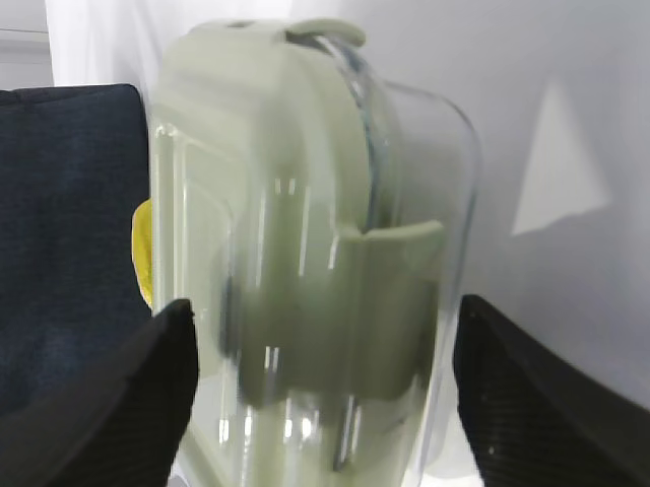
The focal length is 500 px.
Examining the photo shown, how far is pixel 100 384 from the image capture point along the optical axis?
8.2cm

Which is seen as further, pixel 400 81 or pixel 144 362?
pixel 400 81

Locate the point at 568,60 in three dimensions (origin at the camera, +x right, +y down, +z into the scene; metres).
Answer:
(0.049, -0.034, 0.103)

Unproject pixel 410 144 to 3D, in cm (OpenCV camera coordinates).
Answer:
(2.4, -2.3, 14.4)

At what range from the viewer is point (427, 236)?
9.5 cm

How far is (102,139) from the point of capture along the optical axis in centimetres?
34.0

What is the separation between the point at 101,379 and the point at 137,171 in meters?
0.29

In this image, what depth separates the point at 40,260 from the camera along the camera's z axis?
30.6 cm

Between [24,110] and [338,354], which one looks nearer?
[338,354]

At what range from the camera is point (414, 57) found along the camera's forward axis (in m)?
0.14

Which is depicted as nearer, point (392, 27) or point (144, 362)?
point (144, 362)

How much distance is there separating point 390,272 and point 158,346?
46mm

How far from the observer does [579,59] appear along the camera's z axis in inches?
3.98

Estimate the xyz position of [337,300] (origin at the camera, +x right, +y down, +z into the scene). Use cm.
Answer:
(0.2, 1.4, 9.2)

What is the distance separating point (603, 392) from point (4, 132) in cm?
35.0

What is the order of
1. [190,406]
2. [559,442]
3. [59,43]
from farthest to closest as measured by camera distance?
[59,43], [190,406], [559,442]

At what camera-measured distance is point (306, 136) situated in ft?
0.31

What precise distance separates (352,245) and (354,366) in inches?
1.01

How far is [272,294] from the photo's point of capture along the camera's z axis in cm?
9.8

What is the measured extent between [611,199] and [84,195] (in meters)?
0.31

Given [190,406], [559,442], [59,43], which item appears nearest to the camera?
[559,442]

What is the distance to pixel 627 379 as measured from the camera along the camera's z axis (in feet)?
0.33

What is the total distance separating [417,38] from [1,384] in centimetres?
31.2
